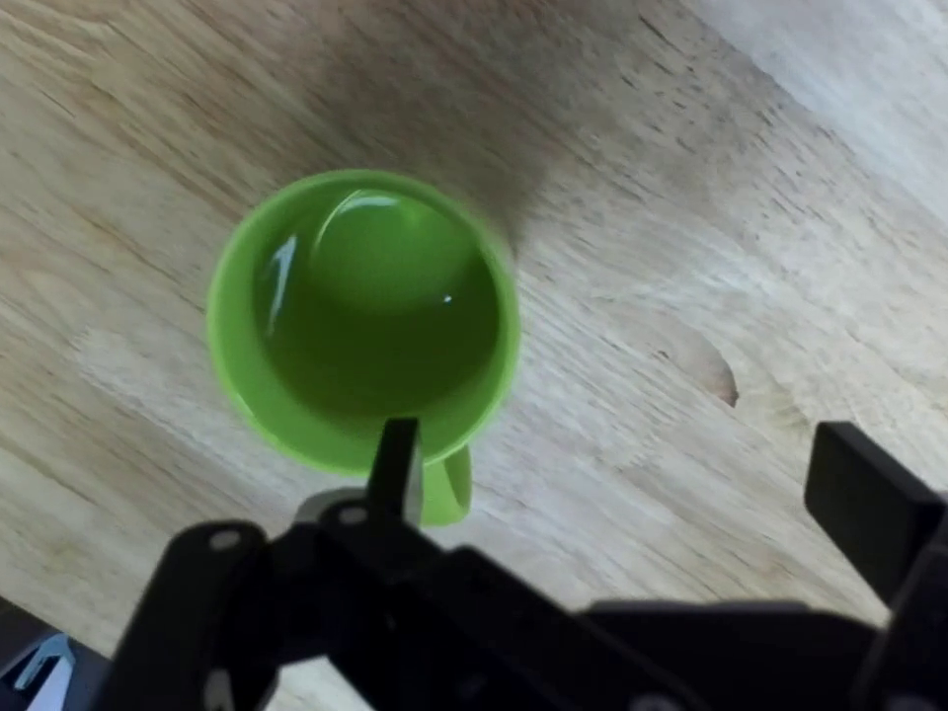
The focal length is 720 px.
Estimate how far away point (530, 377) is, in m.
0.297
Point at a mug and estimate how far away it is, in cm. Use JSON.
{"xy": [377, 295], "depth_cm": 28.6}
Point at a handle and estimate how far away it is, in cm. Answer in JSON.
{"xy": [447, 492], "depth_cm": 22.9}
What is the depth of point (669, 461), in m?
0.307
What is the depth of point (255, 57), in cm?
26.4
